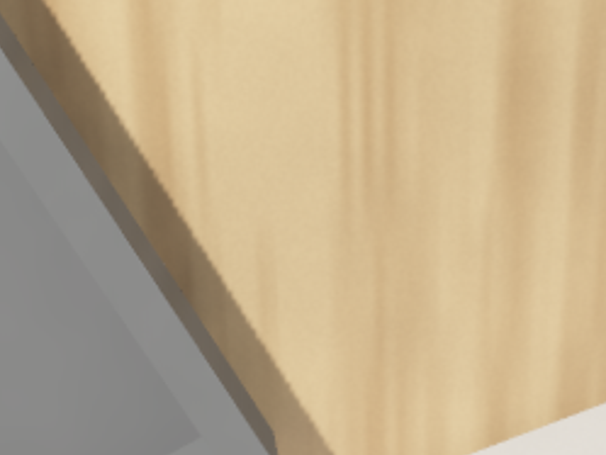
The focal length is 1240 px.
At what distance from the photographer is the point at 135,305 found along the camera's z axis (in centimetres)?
16.4

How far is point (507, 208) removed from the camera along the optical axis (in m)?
0.179

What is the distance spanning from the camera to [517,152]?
0.578ft

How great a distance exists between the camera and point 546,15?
0.170m

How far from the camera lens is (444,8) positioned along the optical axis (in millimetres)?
168

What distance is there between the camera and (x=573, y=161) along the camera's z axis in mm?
178

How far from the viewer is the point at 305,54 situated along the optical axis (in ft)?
0.549

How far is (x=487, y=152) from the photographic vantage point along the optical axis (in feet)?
0.576

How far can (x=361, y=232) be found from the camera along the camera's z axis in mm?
178
